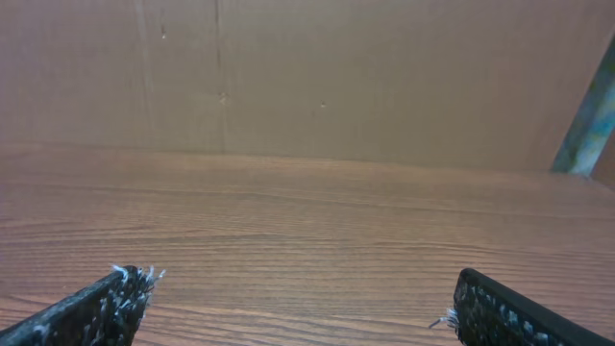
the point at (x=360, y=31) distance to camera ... 53.0 cm
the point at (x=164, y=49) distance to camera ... 56.0 cm
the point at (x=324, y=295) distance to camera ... 32.1 cm
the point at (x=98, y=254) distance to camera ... 36.1 cm
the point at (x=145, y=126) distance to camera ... 62.3 cm
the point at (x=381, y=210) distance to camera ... 46.9 cm
